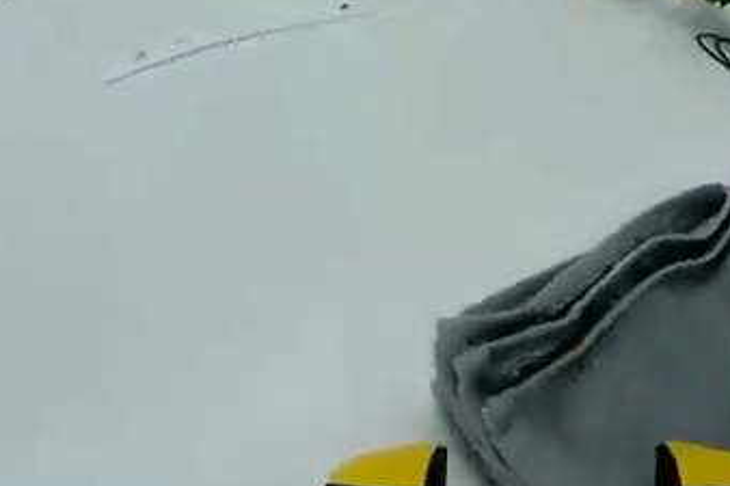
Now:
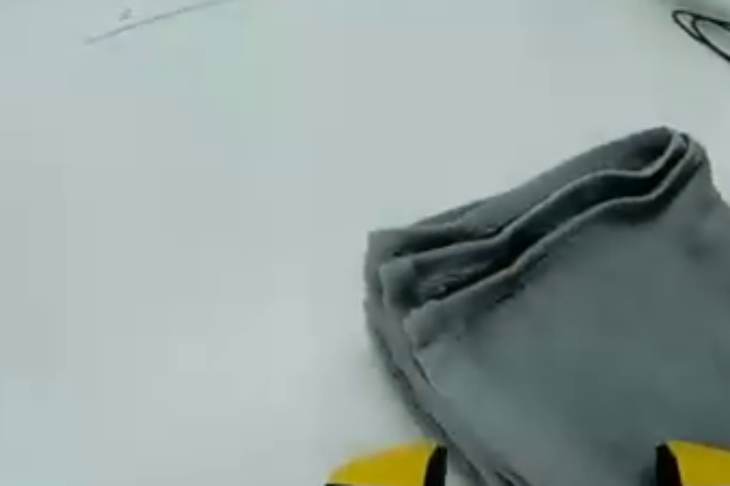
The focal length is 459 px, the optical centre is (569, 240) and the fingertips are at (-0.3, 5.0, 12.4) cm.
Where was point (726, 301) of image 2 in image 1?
out of view
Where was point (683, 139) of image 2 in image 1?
out of view
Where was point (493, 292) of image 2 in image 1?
[565, 372]
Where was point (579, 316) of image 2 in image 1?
[640, 380]
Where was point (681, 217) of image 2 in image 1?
out of view
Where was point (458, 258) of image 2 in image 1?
[531, 341]
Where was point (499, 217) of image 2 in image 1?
[567, 293]
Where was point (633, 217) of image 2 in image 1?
[690, 279]
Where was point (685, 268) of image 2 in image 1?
out of view
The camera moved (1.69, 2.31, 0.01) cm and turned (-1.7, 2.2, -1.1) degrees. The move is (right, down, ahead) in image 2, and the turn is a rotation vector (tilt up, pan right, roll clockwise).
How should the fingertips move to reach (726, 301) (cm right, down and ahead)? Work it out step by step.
In image 1: out of view, so can't triangulate
Depth ≈ 19.0 cm
Right of the camera ≈ 6.8 cm
Down from the camera ≈ 2.6 cm
From the fingertips = (right, down, depth) - fingertips = (6.8, 2.6, 19.0) - (-0.3, 5.0, 12.4) = (7.1, -2.4, 6.6) cm
Would the fingertips close on that exact spot? no
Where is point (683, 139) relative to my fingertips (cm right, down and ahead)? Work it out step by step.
In image 1: out of view, so can't triangulate
Depth ≈ 22.5 cm
Right of the camera ≈ 5.8 cm
Down from the camera ≈ -5.2 cm
From the fingertips = (right, down, depth) - fingertips = (5.8, -5.2, 22.5) - (-0.3, 5.0, 12.4) = (6.1, -10.2, 10.1) cm
Would the fingertips close on that exact spot? no
